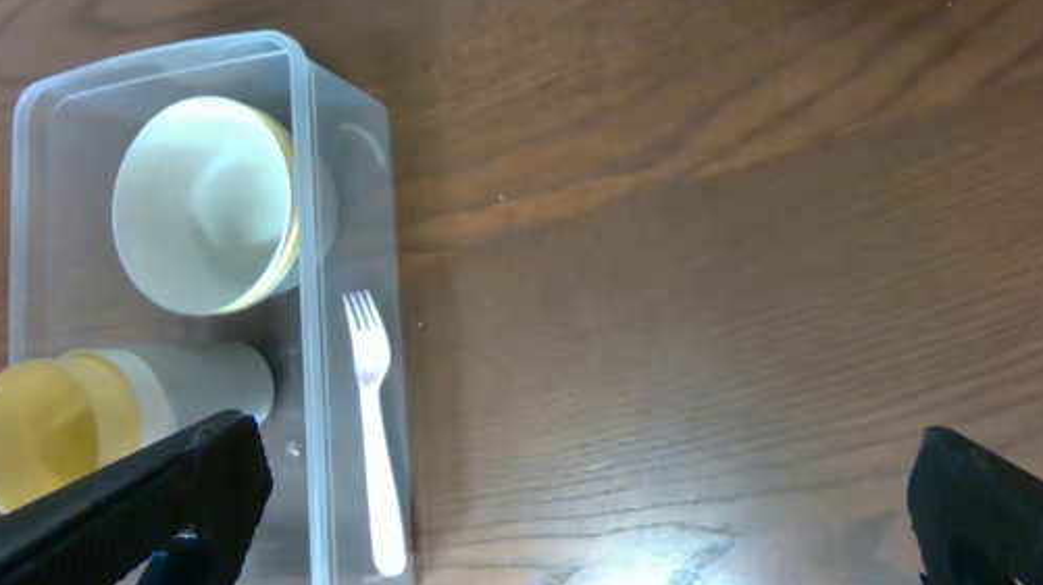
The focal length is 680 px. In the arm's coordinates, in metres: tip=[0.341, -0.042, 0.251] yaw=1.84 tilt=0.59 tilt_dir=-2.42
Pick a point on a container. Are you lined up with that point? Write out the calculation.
Container: pixel (78, 304)
Going straight down, the gripper lands at: (724, 345)
Error right in the image: about -0.333 m
Error up in the image: about 0.017 m
Image right, in the arm's axes = (cos(yaw), sin(yaw)) = (cos(1.84), sin(1.84)) = (-0.266, 0.964)
Image up, in the arm's axes = (-sin(yaw), cos(yaw)) = (-0.964, -0.266)
Move = error right * image right + error up * image up = -0.333 * (-0.266, 0.964) + 0.017 * (-0.964, -0.266) = (0.072, -0.326) m
Target = tip + move = (0.341, -0.042) + (0.072, -0.326) = (0.413, -0.368) m
Length of the move = sqrt(0.072^2 + (-0.326)^2) = 0.334 m
Lined up (within 0.02 m)? 0.334 >= 0.02, so no
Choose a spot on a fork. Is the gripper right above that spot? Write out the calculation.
Fork: pixel (369, 338)
Going straight down, the gripper lands at: (724, 345)
Error right in the image: about -0.183 m
Error up in the image: about 0.002 m
Image right, in the arm's axes = (cos(yaw), sin(yaw)) = (cos(1.84), sin(1.84)) = (-0.266, 0.964)
Image up, in the arm's axes = (-sin(yaw), cos(yaw)) = (-0.964, -0.266)
Move = error right * image right + error up * image up = -0.183 * (-0.266, 0.964) + 0.002 * (-0.964, -0.266) = (0.047, -0.177) m
Target = tip + move = (0.341, -0.042) + (0.047, -0.177) = (0.388, -0.219) m
Length of the move = sqrt(0.047^2 + (-0.177)^2) = 0.183 m
Lined up (within 0.02 m)? 0.183 >= 0.02, so no
